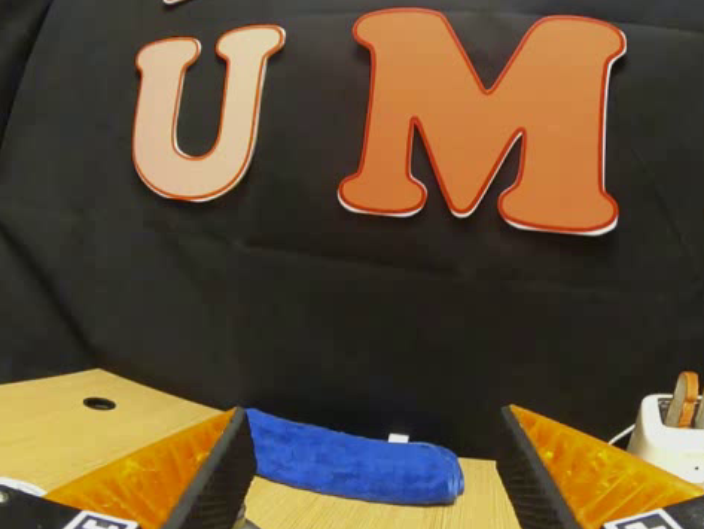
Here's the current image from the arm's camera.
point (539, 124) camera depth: 487 mm.
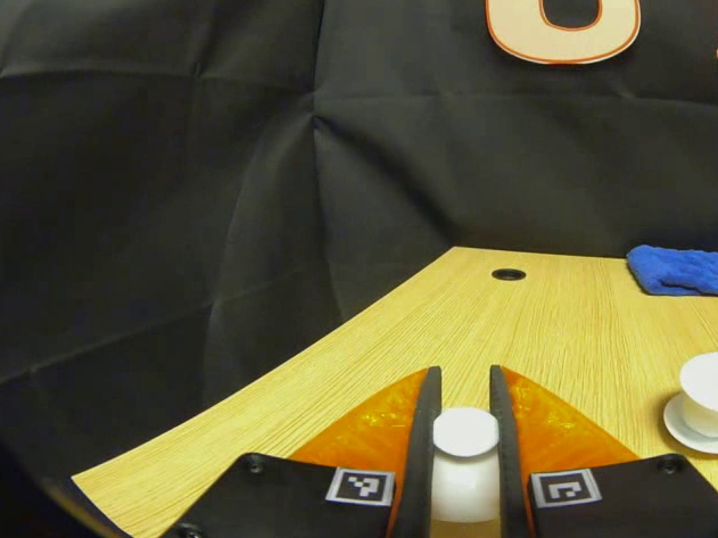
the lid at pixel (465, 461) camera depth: 89 mm.
